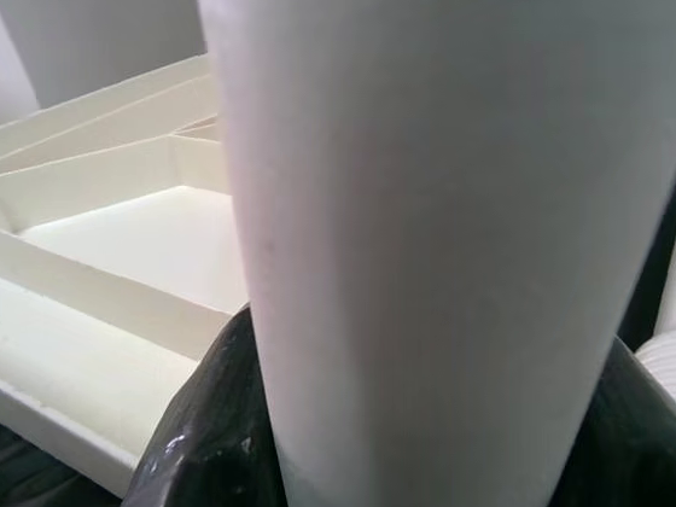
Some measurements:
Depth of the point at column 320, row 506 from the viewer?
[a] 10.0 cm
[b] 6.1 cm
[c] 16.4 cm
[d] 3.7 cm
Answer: b
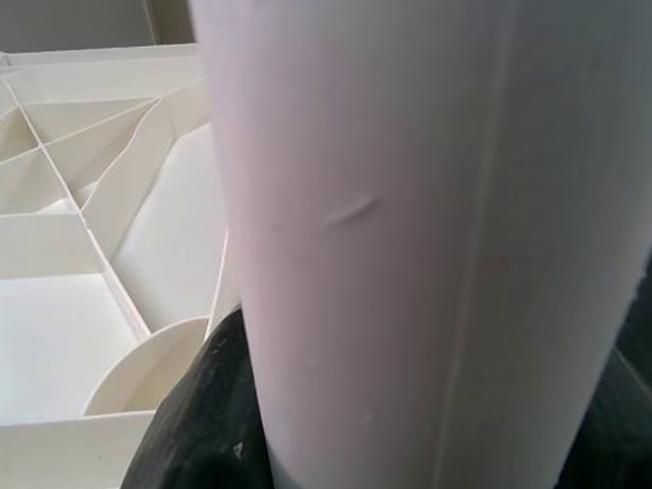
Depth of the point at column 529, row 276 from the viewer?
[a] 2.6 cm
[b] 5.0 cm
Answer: b
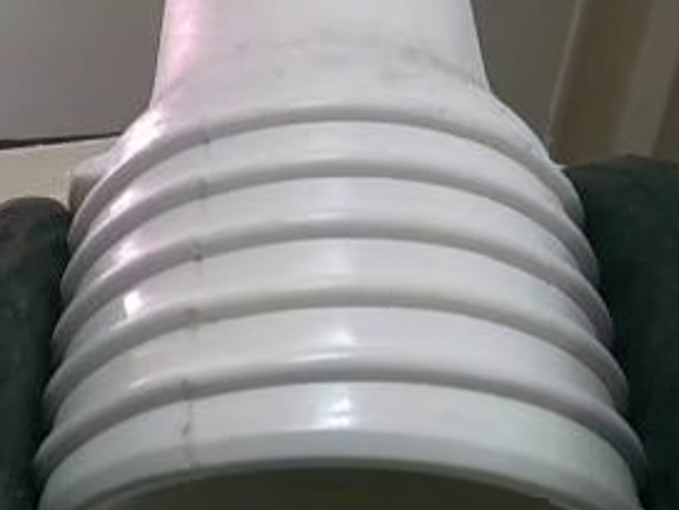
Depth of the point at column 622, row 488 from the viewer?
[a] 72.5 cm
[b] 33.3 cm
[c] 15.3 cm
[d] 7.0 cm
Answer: d
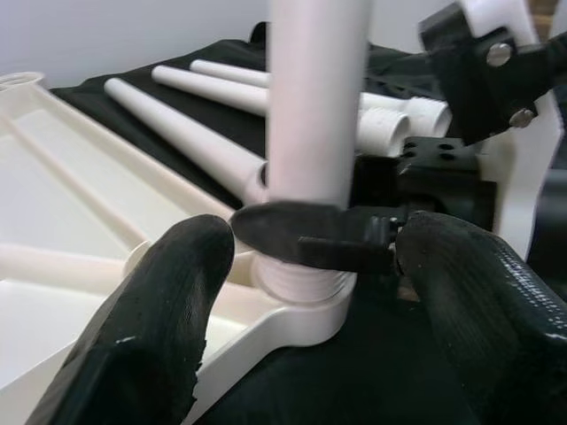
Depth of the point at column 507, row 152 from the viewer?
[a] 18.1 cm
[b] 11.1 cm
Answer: b
